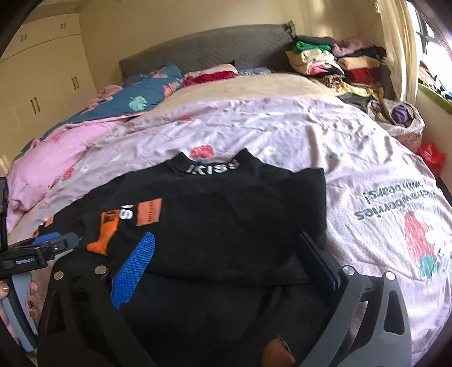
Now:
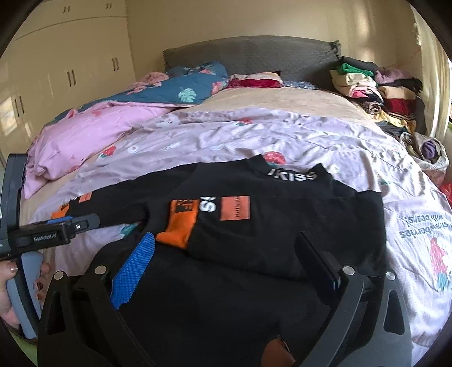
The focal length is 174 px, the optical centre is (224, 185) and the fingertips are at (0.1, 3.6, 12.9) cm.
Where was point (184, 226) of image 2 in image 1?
[107, 235]
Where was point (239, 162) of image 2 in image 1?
[162, 164]
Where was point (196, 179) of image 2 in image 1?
[123, 189]
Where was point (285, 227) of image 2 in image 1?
[195, 225]
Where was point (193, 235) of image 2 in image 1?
[111, 243]
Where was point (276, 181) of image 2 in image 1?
[194, 178]
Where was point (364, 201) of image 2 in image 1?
[297, 183]
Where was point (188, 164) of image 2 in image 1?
[122, 174]
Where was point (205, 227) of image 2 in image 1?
[121, 235]
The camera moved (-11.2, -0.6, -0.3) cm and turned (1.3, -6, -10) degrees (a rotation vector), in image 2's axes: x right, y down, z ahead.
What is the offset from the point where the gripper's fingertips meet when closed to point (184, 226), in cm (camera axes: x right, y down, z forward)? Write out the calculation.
Same point in image 1: (107, 235)
Lens distortion: too large to triangulate
Estimated depth ≈ 23.5 cm
Right of the camera ≈ -5.6 cm
Down from the camera ≈ 5.7 cm
From the fingertips = (right, down, depth) - fingertips = (-5.6, 5.7, 23.5) - (0.1, 3.6, 12.9) = (-5.7, 2.1, 10.6) cm
Between the fingers? no
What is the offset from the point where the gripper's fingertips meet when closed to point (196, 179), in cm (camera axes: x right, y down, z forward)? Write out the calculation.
Same point in image 1: (123, 189)
Lens distortion: too large to triangulate
Estimated depth ≈ 32.2 cm
Right of the camera = (x - centre x) · depth / focal length = (196 - 224) · 32.2 / 174 = -5.2 cm
Down from the camera = (y - centre y) · depth / focal length = (179 - 185) · 32.2 / 174 = -1.1 cm
From the fingertips = (right, down, depth) - fingertips = (-5.2, -1.1, 32.2) - (0.1, 3.6, 12.9) = (-5.3, -4.7, 19.3) cm
Between the fingers? no
